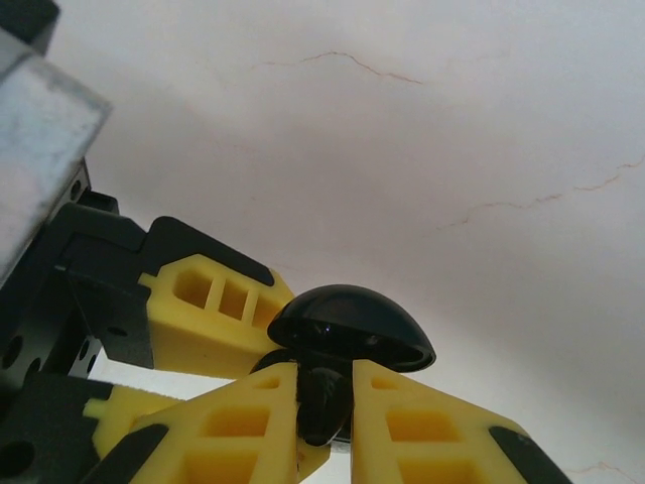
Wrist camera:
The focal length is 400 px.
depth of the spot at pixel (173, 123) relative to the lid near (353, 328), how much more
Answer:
~0.188 metres
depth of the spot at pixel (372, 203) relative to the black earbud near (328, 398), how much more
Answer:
~0.185 metres
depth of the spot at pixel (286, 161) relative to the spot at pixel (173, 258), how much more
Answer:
~0.176 metres
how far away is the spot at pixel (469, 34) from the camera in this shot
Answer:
~0.300 metres
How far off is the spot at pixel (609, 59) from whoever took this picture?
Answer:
~0.292 metres
